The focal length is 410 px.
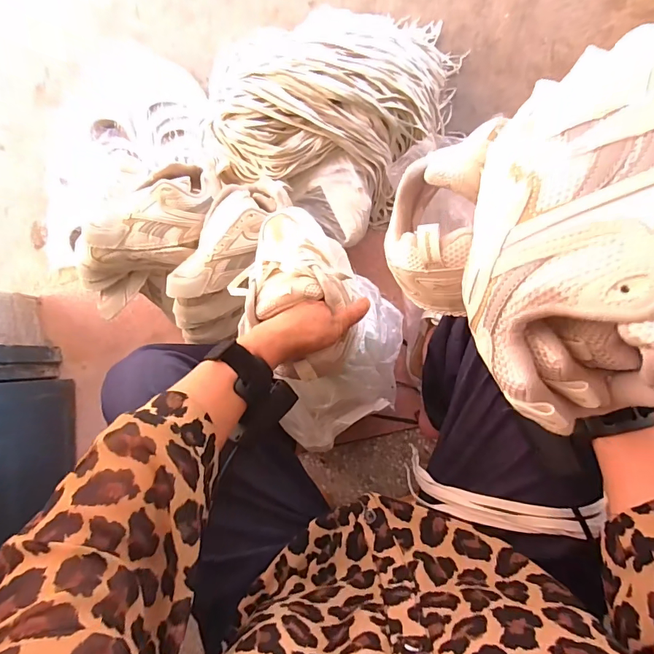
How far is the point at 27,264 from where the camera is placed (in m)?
1.001

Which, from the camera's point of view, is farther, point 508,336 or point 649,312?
point 508,336

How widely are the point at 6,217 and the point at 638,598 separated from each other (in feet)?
4.347

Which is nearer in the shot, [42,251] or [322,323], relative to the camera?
[322,323]

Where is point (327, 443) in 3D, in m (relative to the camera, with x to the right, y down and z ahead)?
(0.001, 0.167, 0.582)

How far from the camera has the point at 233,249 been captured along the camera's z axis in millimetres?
590

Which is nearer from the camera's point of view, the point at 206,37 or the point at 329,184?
the point at 329,184

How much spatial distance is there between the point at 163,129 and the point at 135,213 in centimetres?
28.5

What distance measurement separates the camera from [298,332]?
360mm

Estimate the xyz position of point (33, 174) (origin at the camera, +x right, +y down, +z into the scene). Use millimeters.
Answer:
(-786, -409, 1088)

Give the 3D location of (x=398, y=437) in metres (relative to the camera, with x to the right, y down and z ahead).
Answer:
(0.146, 0.225, 0.827)

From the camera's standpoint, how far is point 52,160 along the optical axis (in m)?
0.850

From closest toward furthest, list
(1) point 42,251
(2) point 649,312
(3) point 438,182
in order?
(2) point 649,312
(3) point 438,182
(1) point 42,251

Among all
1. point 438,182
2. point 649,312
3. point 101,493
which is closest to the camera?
point 649,312

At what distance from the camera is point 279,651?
8.94 inches

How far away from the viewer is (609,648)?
216 millimetres

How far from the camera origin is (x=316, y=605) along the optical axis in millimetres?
301

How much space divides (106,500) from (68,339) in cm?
85.4

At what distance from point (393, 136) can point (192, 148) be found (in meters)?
0.387

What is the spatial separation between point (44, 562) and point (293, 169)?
581 mm

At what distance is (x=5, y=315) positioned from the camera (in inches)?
33.86

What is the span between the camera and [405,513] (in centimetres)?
36.5

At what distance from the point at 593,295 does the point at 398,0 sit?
41.64 inches
